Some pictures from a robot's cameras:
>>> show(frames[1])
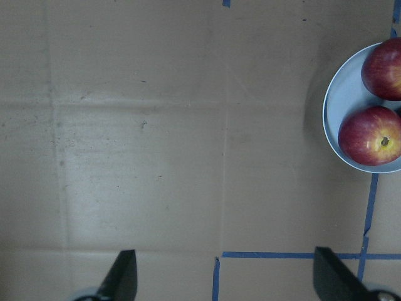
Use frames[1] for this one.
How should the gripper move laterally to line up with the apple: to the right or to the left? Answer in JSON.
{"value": "right"}
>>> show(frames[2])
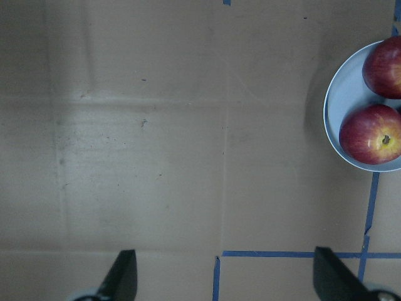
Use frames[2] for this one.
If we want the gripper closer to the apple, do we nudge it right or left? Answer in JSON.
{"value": "right"}
